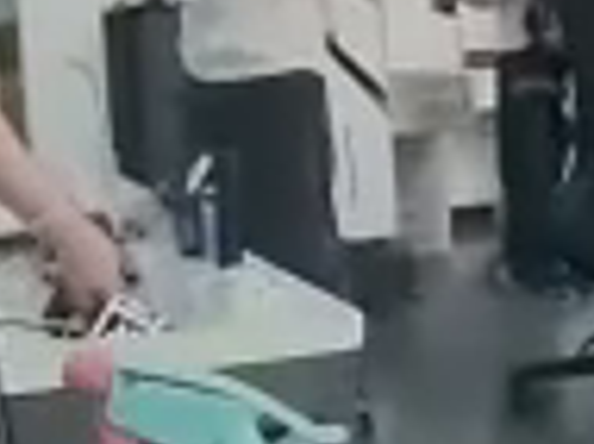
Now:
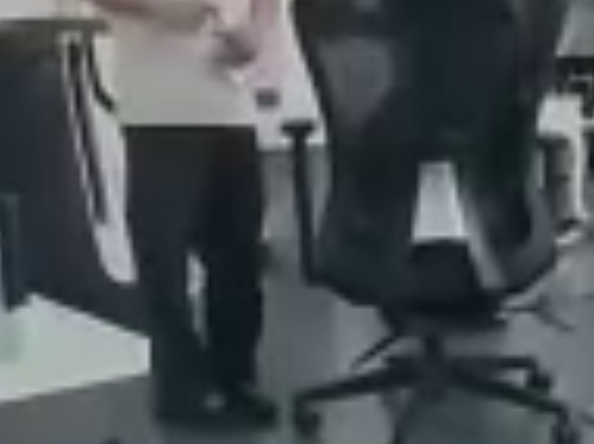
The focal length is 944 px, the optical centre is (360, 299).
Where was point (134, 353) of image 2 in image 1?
[347, 324]
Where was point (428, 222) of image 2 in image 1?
out of view
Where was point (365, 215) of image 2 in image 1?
out of view
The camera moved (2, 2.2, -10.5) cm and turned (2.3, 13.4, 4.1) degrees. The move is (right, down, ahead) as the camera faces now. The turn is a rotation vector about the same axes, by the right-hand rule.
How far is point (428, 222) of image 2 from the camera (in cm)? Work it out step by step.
In image 1: out of view, so can't triangulate
Depth by eye ~ 189.6 cm
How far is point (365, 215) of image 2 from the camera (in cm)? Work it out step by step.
In image 1: out of view, so can't triangulate
Depth by eye ~ 193.5 cm
